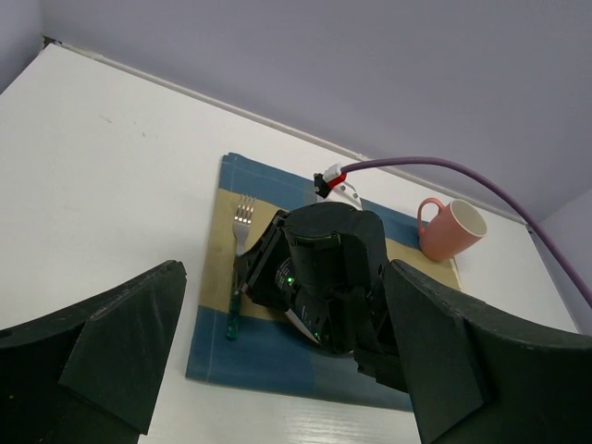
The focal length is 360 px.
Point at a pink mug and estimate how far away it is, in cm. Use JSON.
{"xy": [459, 226], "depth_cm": 60.1}
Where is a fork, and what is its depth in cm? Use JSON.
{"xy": [243, 215], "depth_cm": 54.2}
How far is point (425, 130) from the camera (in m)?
0.751
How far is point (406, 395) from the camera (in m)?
0.478
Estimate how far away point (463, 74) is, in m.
0.652
